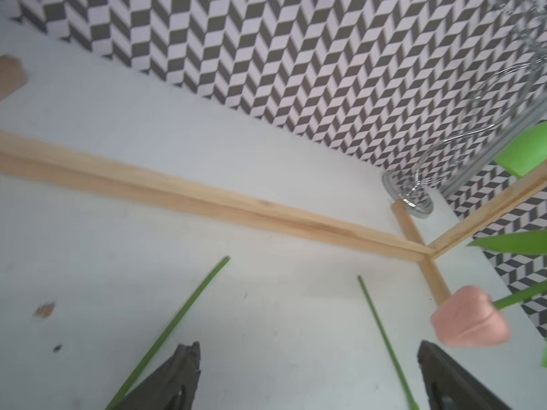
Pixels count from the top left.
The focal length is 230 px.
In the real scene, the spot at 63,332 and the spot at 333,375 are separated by 228 mm, point to point.
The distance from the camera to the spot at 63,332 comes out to 177 mm.
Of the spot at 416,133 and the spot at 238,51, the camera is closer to the spot at 238,51.
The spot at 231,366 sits 195 mm from the camera.
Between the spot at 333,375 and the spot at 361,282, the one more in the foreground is the spot at 333,375.
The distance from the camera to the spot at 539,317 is 445 mm.
